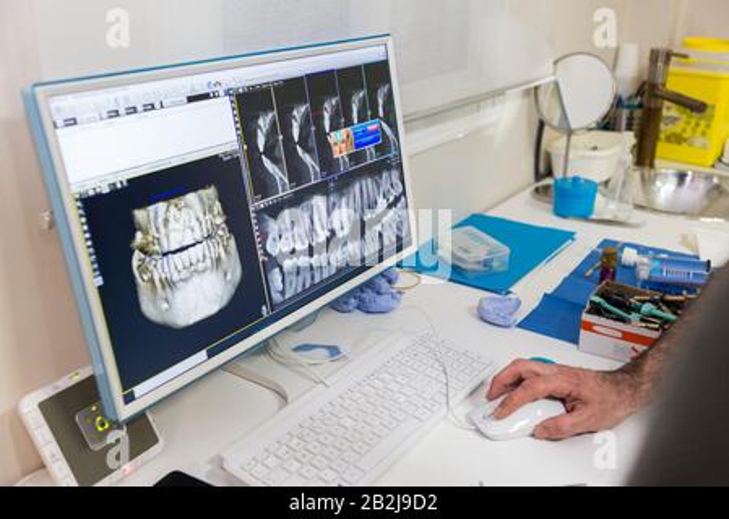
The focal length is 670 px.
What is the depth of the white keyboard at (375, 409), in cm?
89.9
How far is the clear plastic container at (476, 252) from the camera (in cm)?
141.8
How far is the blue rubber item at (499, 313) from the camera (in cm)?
121.2
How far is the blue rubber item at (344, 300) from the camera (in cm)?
123.6
